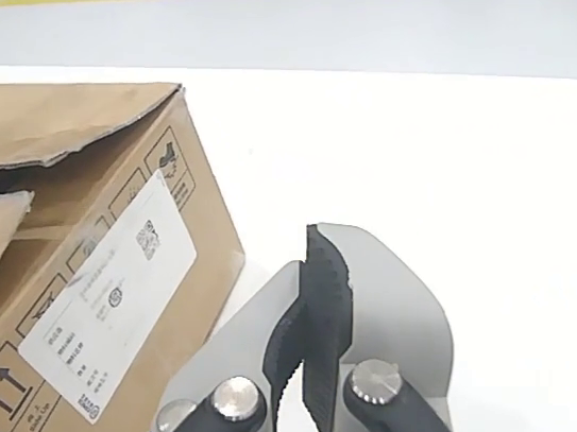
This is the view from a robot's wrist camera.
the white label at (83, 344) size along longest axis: 4.8 inches
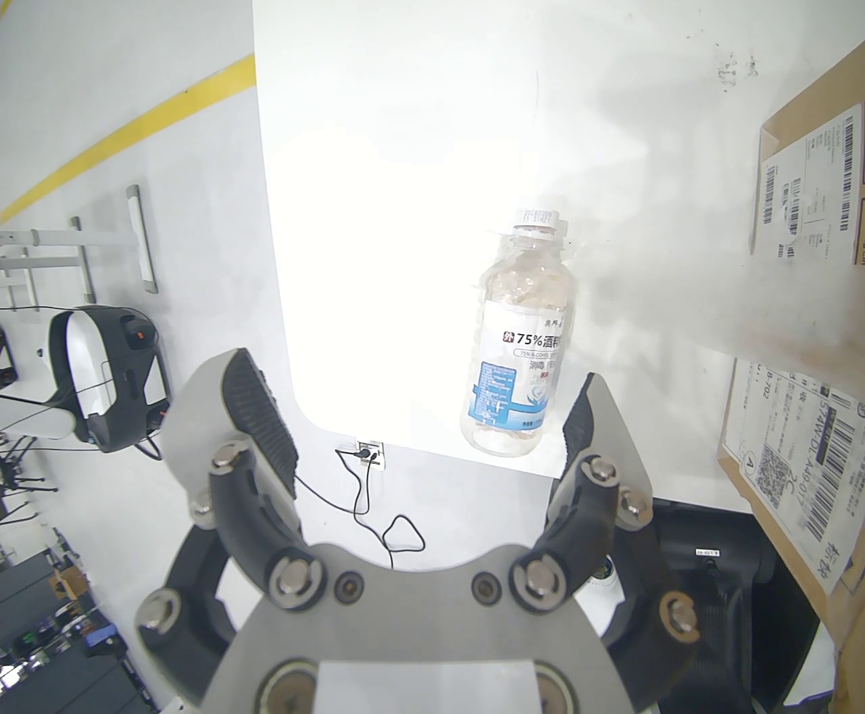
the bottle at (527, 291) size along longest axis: 7.0 inches
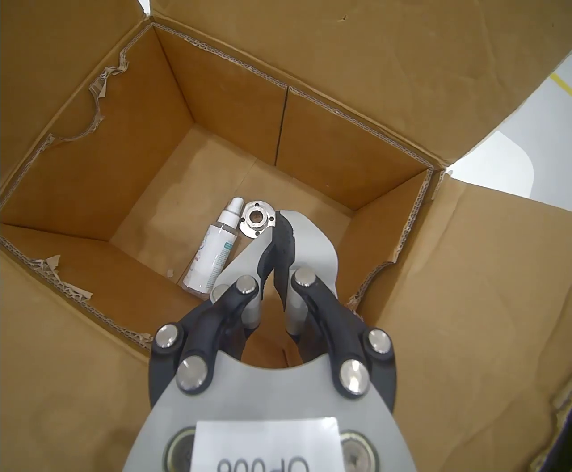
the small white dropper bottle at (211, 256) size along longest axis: 5.3 inches
